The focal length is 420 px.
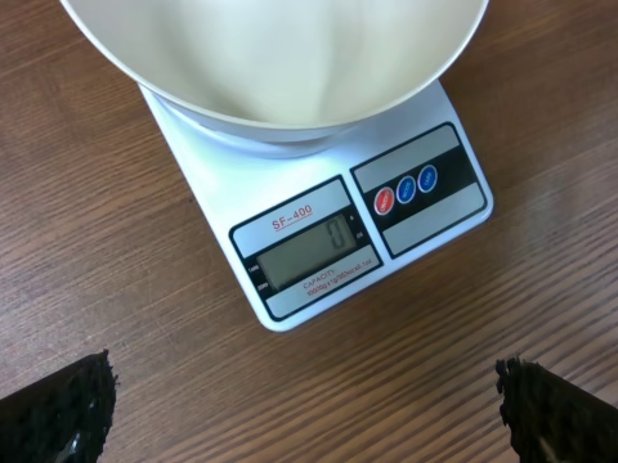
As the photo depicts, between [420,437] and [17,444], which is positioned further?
[420,437]

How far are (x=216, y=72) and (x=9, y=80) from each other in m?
0.120

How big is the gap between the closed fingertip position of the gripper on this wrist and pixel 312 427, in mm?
160

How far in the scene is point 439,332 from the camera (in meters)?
0.249

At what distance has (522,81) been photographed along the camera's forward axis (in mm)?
271

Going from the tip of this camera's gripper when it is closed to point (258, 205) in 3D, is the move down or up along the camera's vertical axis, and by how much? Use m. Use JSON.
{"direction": "up", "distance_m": 0.048}

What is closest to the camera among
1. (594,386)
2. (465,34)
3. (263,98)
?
(465,34)

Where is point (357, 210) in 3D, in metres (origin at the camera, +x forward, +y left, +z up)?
(0.228, -0.026, 0.012)

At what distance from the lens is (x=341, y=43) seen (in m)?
0.214

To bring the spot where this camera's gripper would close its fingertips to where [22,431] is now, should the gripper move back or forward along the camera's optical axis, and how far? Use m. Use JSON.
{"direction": "back", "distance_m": 0.028}

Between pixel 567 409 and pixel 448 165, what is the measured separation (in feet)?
0.586

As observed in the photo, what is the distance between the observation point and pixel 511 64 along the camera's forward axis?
27.1cm

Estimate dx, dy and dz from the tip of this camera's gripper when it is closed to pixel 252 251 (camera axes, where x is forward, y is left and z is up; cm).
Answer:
(12.3, 3.0, 2.4)

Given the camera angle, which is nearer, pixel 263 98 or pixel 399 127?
pixel 263 98

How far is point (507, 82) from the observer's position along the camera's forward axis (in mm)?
270

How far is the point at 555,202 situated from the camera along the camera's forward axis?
0.874 feet

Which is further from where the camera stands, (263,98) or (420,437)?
(420,437)

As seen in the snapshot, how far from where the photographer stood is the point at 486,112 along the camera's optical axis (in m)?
0.266

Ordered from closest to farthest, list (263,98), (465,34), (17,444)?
(17,444), (465,34), (263,98)

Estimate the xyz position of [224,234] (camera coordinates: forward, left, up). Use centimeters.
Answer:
(21.6, 4.3, -0.2)

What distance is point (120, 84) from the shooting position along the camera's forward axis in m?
0.238

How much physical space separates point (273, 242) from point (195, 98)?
0.080 m

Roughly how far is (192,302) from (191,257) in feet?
0.082

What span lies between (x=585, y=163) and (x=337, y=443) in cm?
23.8

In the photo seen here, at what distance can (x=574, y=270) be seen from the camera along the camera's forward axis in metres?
0.264

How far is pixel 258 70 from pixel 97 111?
0.316ft

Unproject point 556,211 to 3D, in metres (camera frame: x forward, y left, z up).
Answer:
(0.266, -0.161, 0.013)
